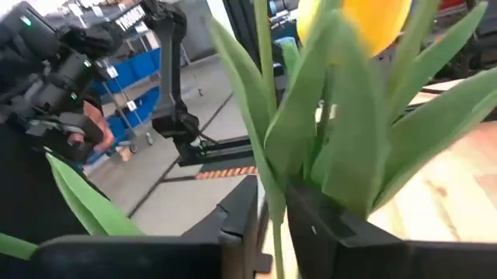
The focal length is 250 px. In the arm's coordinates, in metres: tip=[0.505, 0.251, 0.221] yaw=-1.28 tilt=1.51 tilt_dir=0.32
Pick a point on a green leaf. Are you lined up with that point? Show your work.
Green leaf: pixel (433, 126)
Spot straight below the gripper: (273, 183)
Gap right in the image ≈ 0.053 m
Gap up in the image ≈ -0.024 m (measured in the arm's xy plane; from this camera angle, the point appears above the landing spot)
Image right, in the arm's axes = (cos(yaw), sin(yaw)) = (cos(-1.28), sin(-1.28)) = (0.287, -0.958)
Image up, in the arm's axes = (-sin(yaw), cos(yaw)) = (0.958, 0.287)
Move = gap right · image right + gap up · image up = 0.053 · (0.287, -0.958) + (-0.024) · (0.958, 0.287) = (-0.008, -0.058) m
New position = tip + move = (0.505, 0.251) + (-0.008, -0.058) = (0.497, 0.193) m
Distance to move = √((-0.008)² + (-0.058)²) = 0.059 m
Lined up (within 0.02 m)? 0.059 ≥ 0.02, so no
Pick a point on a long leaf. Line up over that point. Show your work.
Long leaf: pixel (356, 153)
Spot straight below the gripper: (273, 183)
Gap right in the image ≈ 0.031 m
Gap up in the image ≈ -0.023 m (measured in the arm's xy plane; from this camera angle, the point appears above the landing spot)
Image right, in the arm's axes = (cos(yaw), sin(yaw)) = (cos(-1.28), sin(-1.28)) = (0.287, -0.958)
Image up, in the arm's axes = (-sin(yaw), cos(yaw)) = (0.958, 0.287)
Move = gap right · image right + gap up · image up = 0.031 · (0.287, -0.958) + (-0.023) · (0.958, 0.287) = (-0.013, -0.036) m
New position = tip + move = (0.505, 0.251) + (-0.013, -0.036) = (0.492, 0.215) m
Distance to move = √((-0.013)² + (-0.036)²) = 0.038 m
Lined up before moving (within 0.02 m)? 0.038 ≥ 0.02, so no
